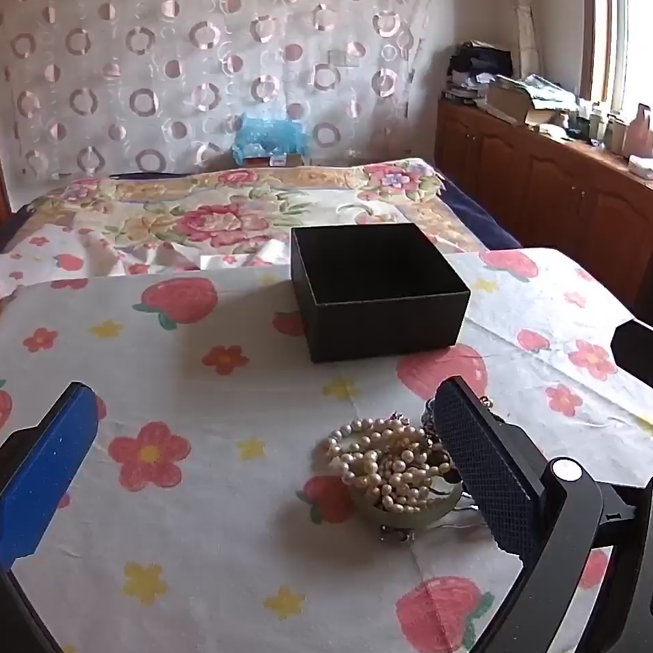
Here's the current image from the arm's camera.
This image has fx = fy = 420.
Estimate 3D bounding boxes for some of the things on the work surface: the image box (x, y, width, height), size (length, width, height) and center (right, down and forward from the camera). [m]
green bowl: [348, 483, 115, 47], [0.064, 0.022, 0.024], [0.046, 0.107, 0.221] m

